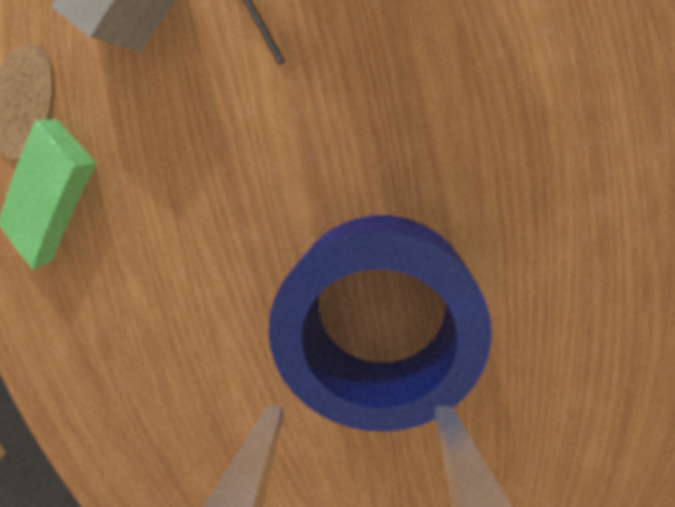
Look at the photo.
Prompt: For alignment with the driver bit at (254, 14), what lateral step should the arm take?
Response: The left/right displacement of the driver bit at (254, 14) relative to the tool tip is 6.0 cm to the left.

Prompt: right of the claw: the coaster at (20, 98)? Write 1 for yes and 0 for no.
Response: 0

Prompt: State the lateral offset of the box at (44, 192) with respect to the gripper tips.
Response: Measured left/right from the fingertips, the box at (44, 192) sits 21.6 cm to the left.

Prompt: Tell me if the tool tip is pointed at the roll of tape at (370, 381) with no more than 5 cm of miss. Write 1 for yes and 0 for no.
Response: 1

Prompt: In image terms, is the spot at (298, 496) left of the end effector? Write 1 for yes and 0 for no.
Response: 1

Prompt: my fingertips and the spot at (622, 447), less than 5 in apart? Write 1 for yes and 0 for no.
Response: 0

